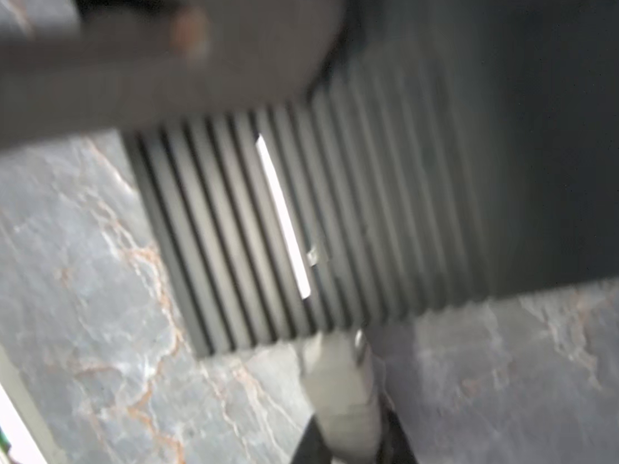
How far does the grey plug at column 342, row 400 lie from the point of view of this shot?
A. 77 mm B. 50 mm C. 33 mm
A. 77 mm
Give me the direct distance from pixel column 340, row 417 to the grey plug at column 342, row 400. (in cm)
0.4 cm
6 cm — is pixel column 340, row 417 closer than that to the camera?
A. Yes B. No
B. No
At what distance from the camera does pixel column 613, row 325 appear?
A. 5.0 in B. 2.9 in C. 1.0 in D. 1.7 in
B. 2.9 in
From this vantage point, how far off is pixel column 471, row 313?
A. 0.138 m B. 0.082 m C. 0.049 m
B. 0.082 m
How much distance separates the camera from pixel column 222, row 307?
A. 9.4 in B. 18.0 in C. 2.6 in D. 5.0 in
C. 2.6 in
